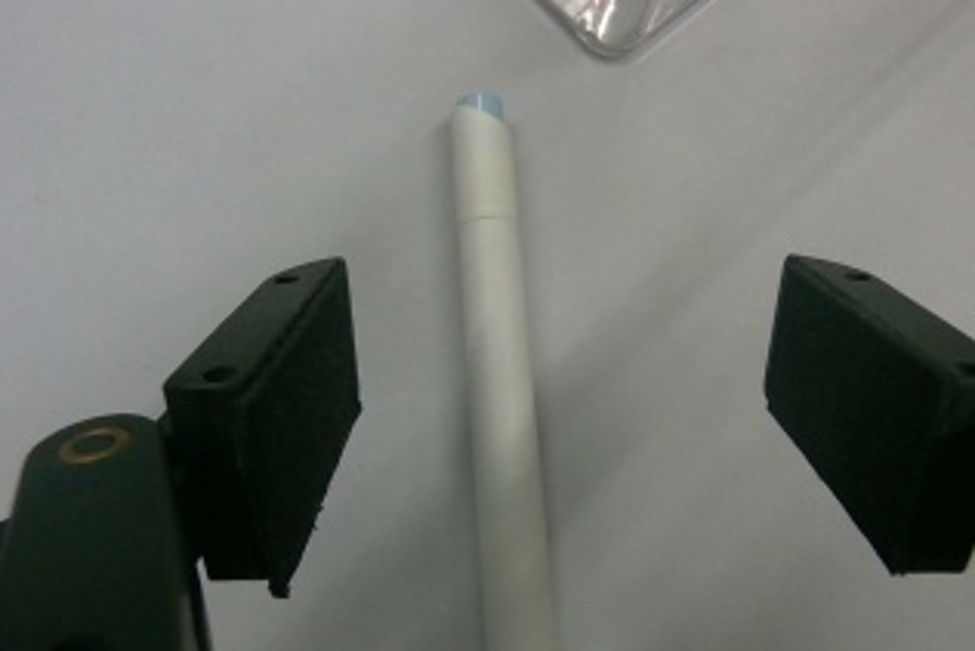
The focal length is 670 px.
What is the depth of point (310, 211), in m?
0.145
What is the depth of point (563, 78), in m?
0.154
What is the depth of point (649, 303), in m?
0.144
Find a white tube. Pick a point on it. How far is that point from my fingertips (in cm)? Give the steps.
Where the fingertips would meet: pixel (577, 345), depth ≈ 11.2 cm
White tube: pixel (501, 402), depth ≈ 12.8 cm
Ahead = object depth − fingertip depth = 12.8 − 11.2 = 1.6 cm
Right of the fingertips ≈ -1.3 cm
Down from the fingertips ≈ 1.1 cm
Straight-line distance = √(ahead² + right² + down²) = √(1.6² + (-1.3)² + 1.1²) = 2.3 cm
